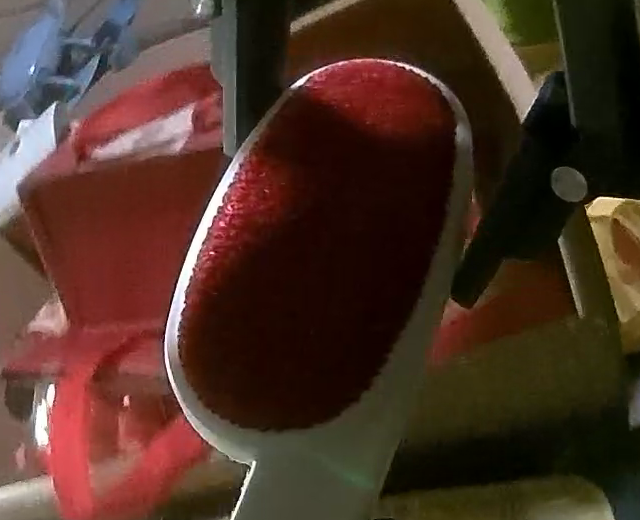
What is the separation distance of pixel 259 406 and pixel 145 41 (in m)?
0.96

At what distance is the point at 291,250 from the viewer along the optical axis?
0.13 m

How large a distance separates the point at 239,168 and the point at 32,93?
3.098 feet

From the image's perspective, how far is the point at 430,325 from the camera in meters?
0.12

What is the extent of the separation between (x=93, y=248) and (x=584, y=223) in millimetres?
222

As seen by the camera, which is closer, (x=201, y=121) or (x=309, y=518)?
(x=309, y=518)

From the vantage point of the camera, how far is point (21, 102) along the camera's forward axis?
924 millimetres

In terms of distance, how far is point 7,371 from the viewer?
305 millimetres

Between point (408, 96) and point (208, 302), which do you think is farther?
point (408, 96)

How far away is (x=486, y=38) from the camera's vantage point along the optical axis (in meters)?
0.26

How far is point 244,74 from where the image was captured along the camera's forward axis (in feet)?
0.47

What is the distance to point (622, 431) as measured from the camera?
0.21 metres

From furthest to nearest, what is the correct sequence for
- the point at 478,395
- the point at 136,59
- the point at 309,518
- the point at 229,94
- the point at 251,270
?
the point at 136,59
the point at 478,395
the point at 229,94
the point at 251,270
the point at 309,518

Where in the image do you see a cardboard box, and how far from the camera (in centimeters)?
(481, 34), 26.5 centimeters

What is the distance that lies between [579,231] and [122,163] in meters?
0.19

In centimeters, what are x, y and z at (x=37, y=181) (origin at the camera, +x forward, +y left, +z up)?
(27.2, 13.3, 4.2)

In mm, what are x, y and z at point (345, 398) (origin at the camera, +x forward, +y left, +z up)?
(116, -5, -26)

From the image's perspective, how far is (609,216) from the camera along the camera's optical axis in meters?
0.52
